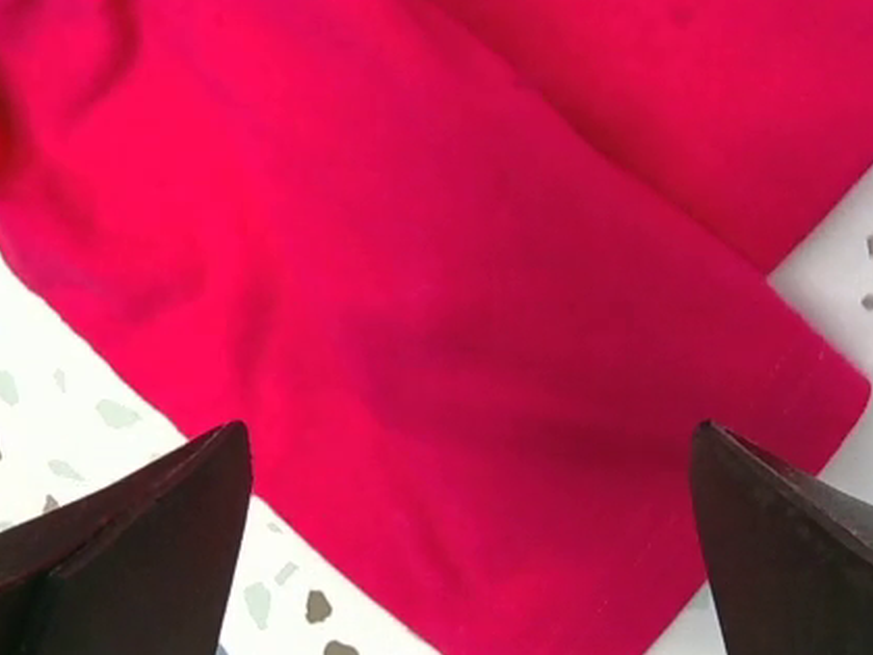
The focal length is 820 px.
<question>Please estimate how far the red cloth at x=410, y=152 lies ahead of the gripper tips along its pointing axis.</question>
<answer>5.5 centimeters.</answer>
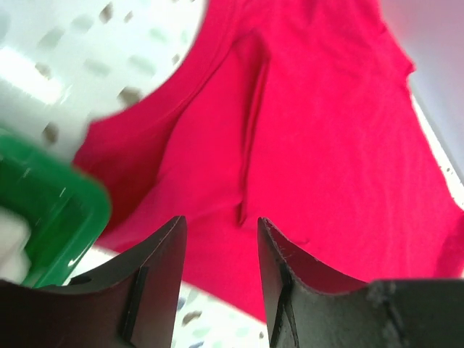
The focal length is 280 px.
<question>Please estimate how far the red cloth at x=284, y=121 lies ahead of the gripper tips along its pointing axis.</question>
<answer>14.9 centimeters.</answer>
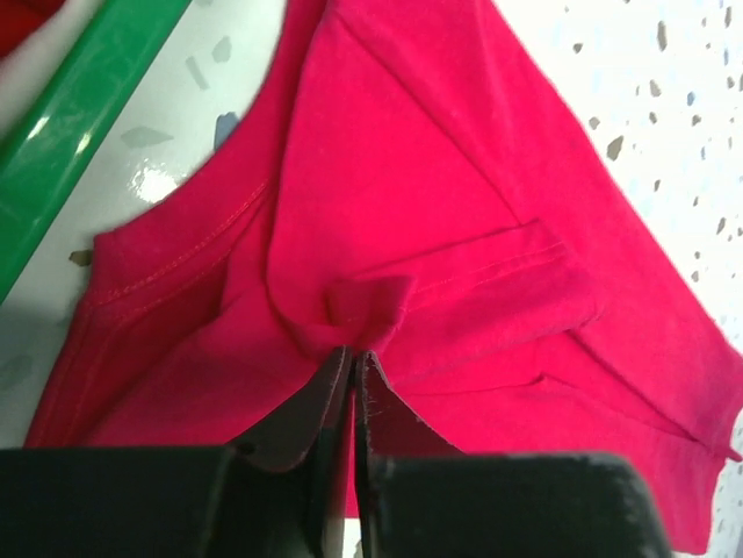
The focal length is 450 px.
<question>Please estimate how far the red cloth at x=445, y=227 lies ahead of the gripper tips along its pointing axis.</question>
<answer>9.1 centimeters.</answer>
